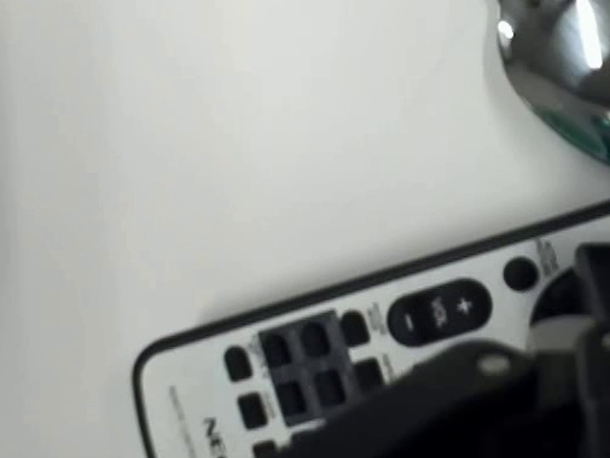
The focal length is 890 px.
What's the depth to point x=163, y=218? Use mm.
about 219 millimeters
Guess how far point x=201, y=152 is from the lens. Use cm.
about 21.5 centimeters
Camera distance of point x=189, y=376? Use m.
about 0.202 meters
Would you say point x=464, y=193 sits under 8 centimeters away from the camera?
no
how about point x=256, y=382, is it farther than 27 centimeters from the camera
no
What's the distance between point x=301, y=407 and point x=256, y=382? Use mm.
about 11 millimeters
